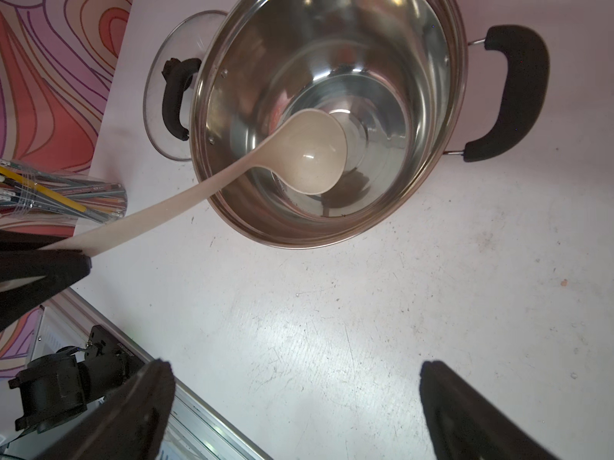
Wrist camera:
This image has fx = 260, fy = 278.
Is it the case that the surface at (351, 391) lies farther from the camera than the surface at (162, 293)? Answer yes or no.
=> no
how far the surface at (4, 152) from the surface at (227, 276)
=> 492 millimetres
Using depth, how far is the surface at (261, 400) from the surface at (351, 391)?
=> 132 millimetres
